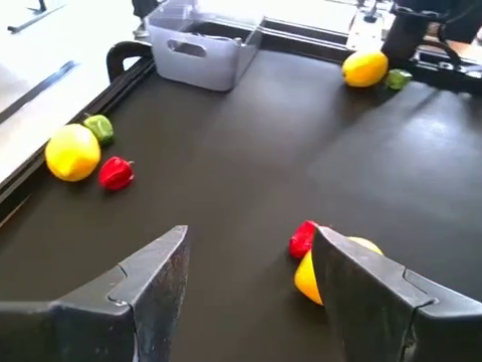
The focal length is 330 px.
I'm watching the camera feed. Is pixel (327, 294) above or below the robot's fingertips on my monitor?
below

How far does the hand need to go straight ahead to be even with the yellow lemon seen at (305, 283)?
0.121 metres

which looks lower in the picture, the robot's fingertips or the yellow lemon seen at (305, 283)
the yellow lemon seen at (305, 283)

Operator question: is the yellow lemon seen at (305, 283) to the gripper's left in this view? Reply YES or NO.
NO

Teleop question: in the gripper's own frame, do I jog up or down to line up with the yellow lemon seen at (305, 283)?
down

